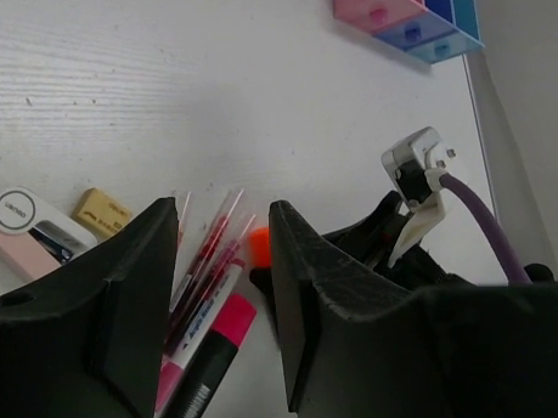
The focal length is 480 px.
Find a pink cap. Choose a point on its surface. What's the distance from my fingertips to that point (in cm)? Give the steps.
Where the fingertips would meet: at (221, 208), depth ≈ 14.9 cm
Pink cap: at (234, 320), depth ≈ 35.0 cm
Ahead = object depth - fingertip depth = 35.0 - 14.9 = 20.1 cm
Right of the fingertips ≈ 0.1 cm
Down from the fingertips ≈ 10.5 cm
Total distance = sqrt(ahead^2 + right^2 + down^2) = sqrt(20.1^2 + 0.1^2 + 10.5^2) = 22.7 cm
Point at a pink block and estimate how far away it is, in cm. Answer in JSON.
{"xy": [32, 229], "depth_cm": 26.3}
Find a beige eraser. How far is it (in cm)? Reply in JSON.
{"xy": [105, 210], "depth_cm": 30.3}
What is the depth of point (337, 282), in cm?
8.1
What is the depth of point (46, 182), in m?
0.29
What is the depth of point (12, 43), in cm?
29.6
